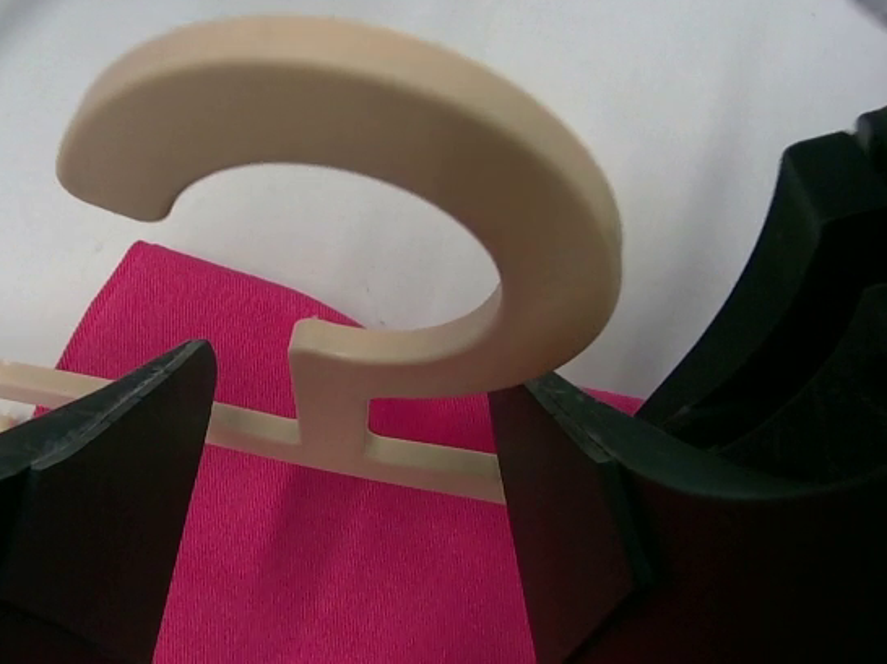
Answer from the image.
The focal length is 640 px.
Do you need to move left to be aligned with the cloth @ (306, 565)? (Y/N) Y.
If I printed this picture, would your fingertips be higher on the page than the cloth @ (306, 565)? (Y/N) Y.
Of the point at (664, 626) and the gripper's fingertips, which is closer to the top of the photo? The gripper's fingertips.
